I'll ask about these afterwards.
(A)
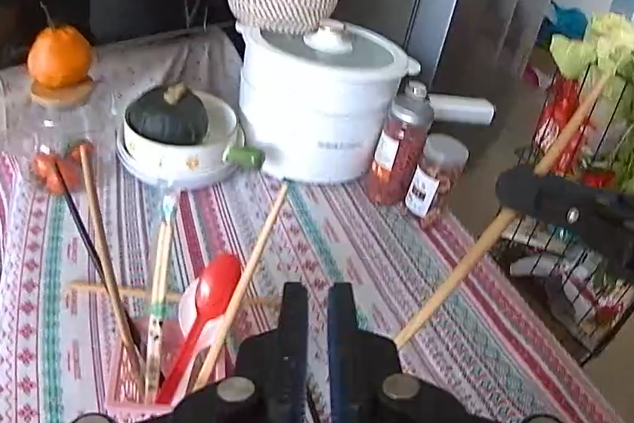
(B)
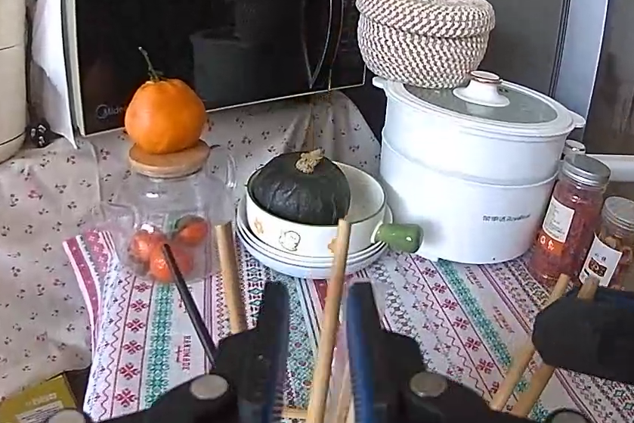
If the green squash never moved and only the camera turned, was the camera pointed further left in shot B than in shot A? Yes.
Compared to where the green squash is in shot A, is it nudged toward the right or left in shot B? Right.
